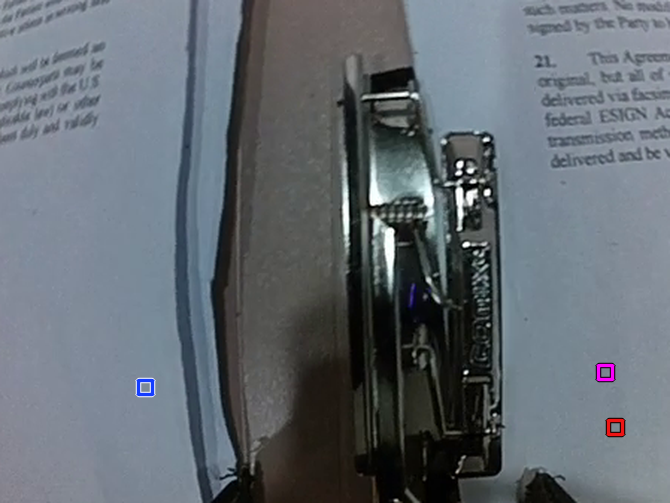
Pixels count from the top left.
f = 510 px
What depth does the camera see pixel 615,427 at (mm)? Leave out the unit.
89

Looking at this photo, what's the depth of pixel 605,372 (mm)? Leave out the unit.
90

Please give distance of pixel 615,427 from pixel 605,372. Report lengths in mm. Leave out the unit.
13

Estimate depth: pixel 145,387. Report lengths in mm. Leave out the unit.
104

